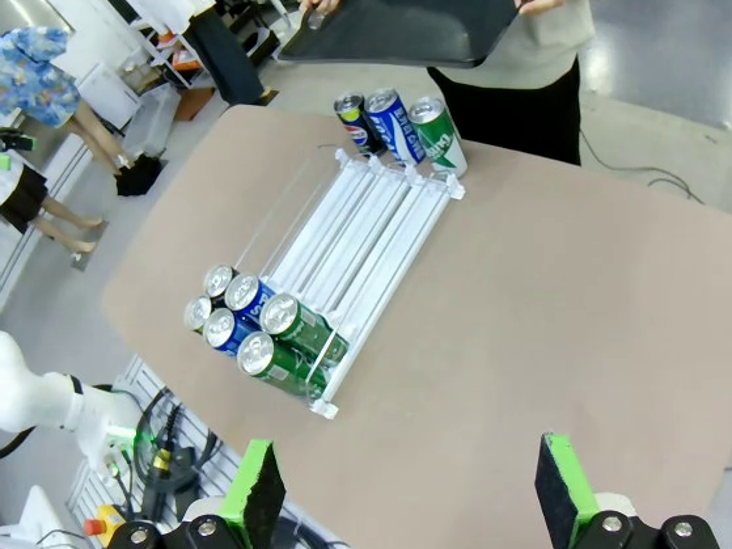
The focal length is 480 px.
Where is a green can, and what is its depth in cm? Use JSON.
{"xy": [286, 319], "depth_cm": 52.7}
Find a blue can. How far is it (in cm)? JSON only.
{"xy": [225, 330], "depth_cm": 55.1}
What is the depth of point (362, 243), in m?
0.712
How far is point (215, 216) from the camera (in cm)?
88.5
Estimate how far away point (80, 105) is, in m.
2.218
